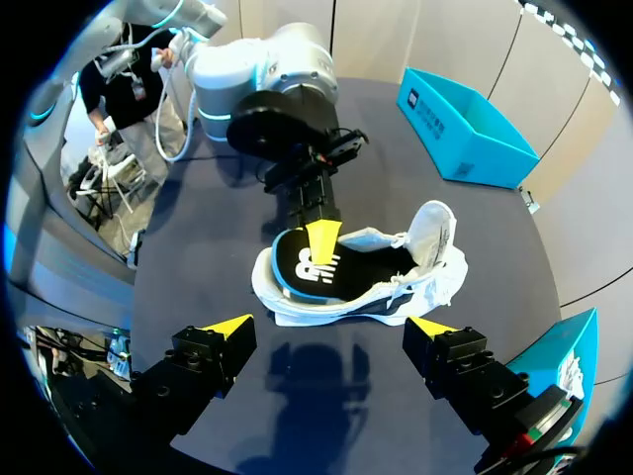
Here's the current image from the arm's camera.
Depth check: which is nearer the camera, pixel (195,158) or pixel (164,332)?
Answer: Pixel (164,332).
